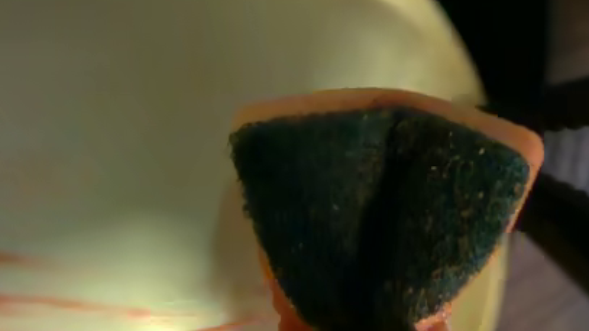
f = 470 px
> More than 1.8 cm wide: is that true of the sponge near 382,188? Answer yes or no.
Yes.
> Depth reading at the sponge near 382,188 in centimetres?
~7 cm.
